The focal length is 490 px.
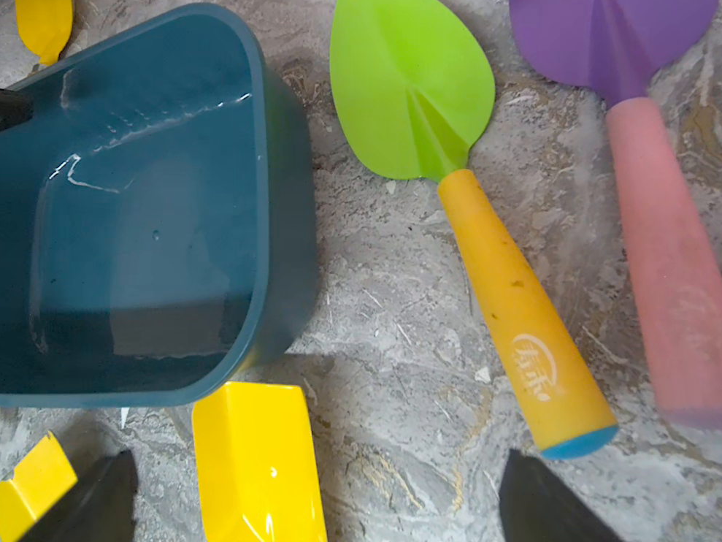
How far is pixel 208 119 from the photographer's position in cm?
28.2

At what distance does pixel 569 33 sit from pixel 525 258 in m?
0.090

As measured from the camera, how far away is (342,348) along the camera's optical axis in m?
0.241

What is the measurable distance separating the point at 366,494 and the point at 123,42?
234 mm

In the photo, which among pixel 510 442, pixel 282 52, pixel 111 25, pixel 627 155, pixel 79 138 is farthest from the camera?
pixel 111 25

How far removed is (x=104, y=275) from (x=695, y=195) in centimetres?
31.2

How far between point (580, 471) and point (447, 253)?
3.58 inches

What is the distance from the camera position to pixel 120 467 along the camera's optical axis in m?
0.093

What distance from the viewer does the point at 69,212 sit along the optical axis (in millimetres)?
323

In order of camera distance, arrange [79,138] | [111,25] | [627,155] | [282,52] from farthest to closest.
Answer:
[111,25] → [79,138] → [282,52] → [627,155]

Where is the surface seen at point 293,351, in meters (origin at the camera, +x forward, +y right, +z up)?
(0.251, -0.036, -0.036)

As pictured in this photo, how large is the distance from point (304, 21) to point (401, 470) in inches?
8.73

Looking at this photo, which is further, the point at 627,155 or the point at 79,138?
the point at 79,138

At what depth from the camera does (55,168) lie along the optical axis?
0.324 meters

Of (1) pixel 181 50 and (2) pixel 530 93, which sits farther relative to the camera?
(1) pixel 181 50

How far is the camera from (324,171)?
0.253m

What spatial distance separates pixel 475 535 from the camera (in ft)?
0.698

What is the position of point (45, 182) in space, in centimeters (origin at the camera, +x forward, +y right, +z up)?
(32.5, -22.4, 5.9)

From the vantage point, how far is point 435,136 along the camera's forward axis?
0.220 m

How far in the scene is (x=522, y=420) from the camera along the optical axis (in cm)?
20.9

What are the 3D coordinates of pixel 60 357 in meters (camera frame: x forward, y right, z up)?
(0.307, -0.193, -0.050)

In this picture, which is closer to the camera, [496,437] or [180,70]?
[496,437]

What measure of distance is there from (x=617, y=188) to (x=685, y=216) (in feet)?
0.080
